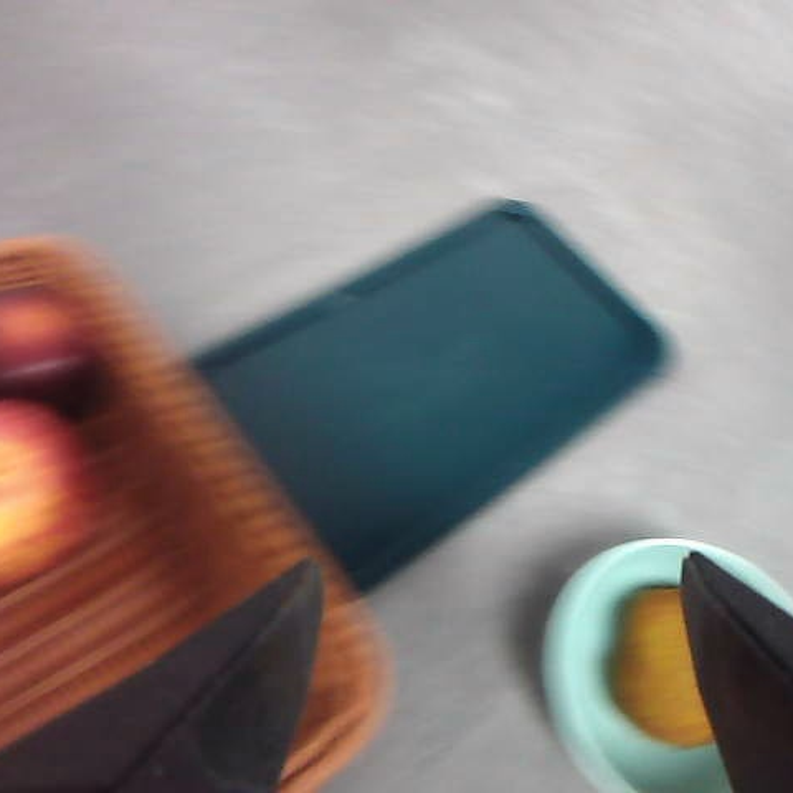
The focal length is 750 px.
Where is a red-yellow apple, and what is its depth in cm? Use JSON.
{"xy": [23, 458], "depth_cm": 30.2}
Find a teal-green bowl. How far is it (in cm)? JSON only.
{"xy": [612, 750], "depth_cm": 35.1}
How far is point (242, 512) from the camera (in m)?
0.314
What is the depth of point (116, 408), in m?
0.352
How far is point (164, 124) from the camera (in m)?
0.500
